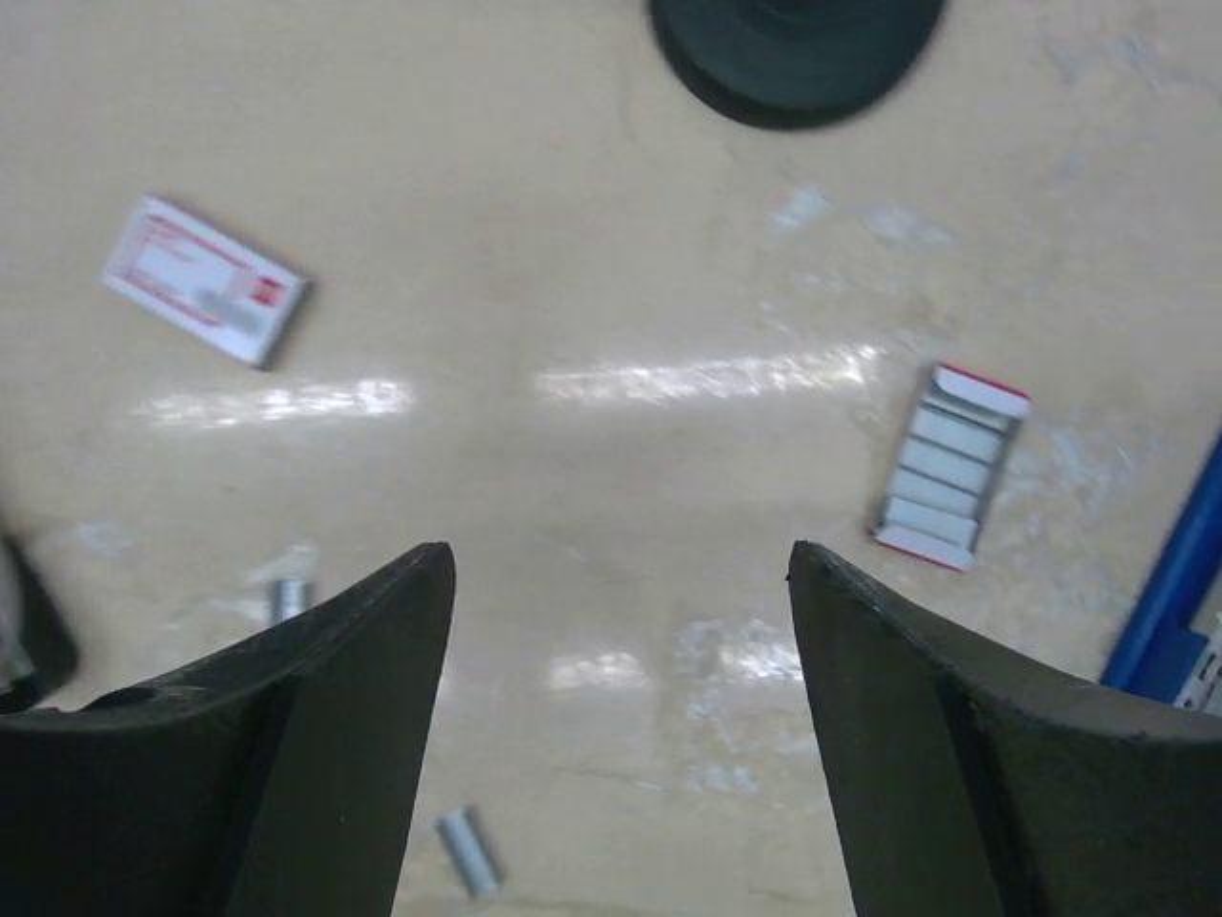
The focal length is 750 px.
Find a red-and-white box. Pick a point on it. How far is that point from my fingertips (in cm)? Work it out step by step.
Where the fingertips would meet: pixel (619, 560), depth ≈ 14.9 cm
Red-and-white box: pixel (172, 266), depth ≈ 28.2 cm
Ahead = object depth - fingertip depth = 28.2 - 14.9 = 13.3 cm
Right of the fingertips ≈ -17.1 cm
Down from the fingertips ≈ -9.5 cm
Straight-line distance = sqrt(ahead^2 + right^2 + down^2) = sqrt(13.3^2 + (-17.1)^2 + (-9.5)^2) = 23.7 cm
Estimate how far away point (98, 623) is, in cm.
30.0
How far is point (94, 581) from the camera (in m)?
0.299
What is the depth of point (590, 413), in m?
0.297
